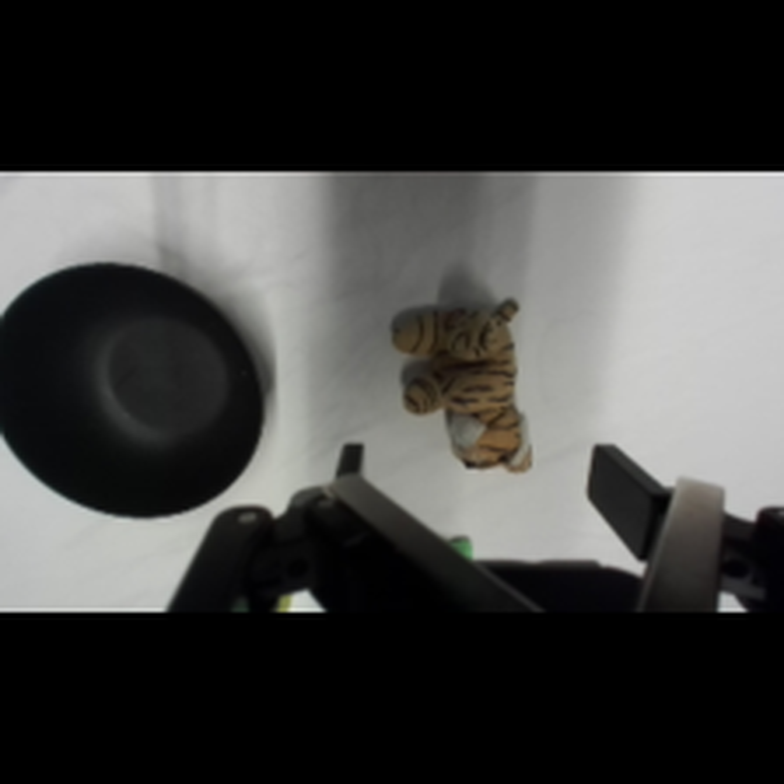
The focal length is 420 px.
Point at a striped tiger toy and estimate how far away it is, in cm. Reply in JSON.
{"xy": [467, 383], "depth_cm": 28.2}
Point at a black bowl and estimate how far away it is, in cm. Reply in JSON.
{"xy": [131, 386], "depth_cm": 33.5}
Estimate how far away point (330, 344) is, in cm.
34.0
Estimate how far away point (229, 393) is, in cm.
34.2
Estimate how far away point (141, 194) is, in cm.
30.0
